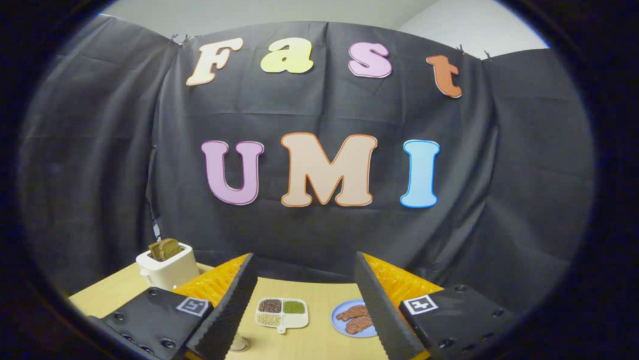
does the camera sit more than 50 centimetres from the spot at pixel (329, 166)
Write 1 for yes and 0 for no. 1
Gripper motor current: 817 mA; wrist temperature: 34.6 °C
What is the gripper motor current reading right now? The gripper motor current is 817 mA.
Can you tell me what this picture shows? A two-fingered gripper reaches over a wooden table with a toaster, a divided dish and a plate of food, in front of a black curtain with colourful letters reading "Fast UMI".
Does the camera see the white toaster at (166, 265) at a greater distance than the spot at pixel (254, 164)? Write 1 for yes and 0 for no. 0
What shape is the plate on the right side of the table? The plate is round.
depth of the blue plate at (339, 326) 39.2 centimetres.
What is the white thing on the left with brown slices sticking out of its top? It is a toaster with slices of bread in it.
